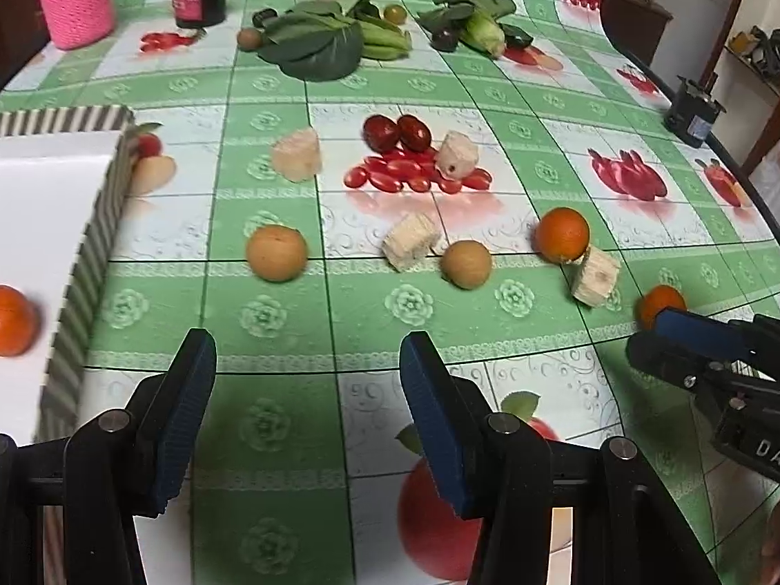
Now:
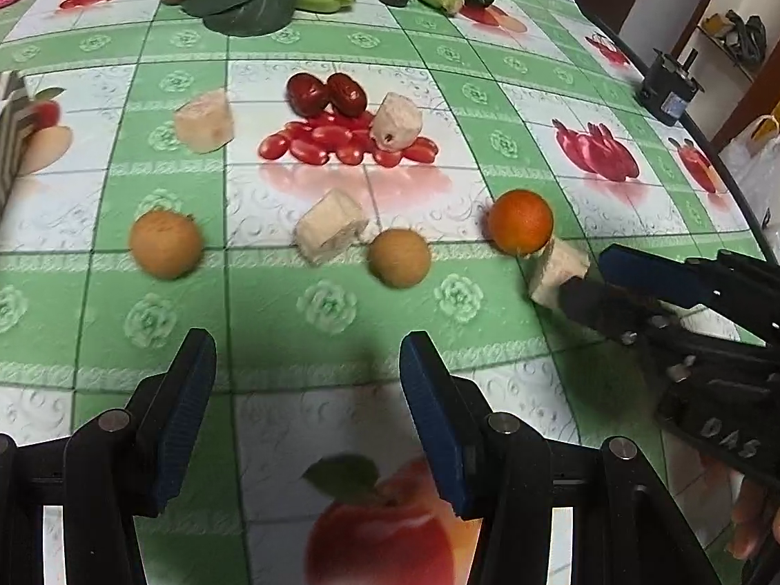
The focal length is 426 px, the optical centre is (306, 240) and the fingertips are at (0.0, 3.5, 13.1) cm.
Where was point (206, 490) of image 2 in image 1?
[315, 451]
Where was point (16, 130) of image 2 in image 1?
[128, 156]
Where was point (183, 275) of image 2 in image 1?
[290, 280]
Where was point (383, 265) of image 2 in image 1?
[454, 271]
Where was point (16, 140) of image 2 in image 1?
[128, 166]
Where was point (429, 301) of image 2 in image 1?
[491, 300]
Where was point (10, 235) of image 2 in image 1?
[126, 247]
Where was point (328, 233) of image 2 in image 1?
[410, 246]
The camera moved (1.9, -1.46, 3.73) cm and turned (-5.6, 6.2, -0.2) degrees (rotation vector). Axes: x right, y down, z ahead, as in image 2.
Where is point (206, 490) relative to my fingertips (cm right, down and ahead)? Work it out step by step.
Same point in image 1: (315, 451)
Lens distortion: too large to triangulate
Depth ≈ 11.7 cm
Right of the camera ≈ -3.2 cm
Down from the camera ≈ 8.0 cm
Offset = (right, down, depth) - fingertips = (-3.2, 8.0, 11.7) - (0.0, 3.5, 13.1) = (-3.2, 4.5, -1.4) cm
Between the fingers? no
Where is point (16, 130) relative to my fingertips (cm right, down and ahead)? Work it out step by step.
Same point in image 1: (128, 156)
Lens distortion: too large to triangulate
Depth ≈ 17.2 cm
Right of the camera ≈ -14.5 cm
Down from the camera ≈ -5.5 cm
Offset = (right, down, depth) - fingertips = (-14.5, -5.5, 17.2) - (0.0, 3.5, 13.1) = (-14.5, -9.0, 4.1) cm
Between the fingers? no
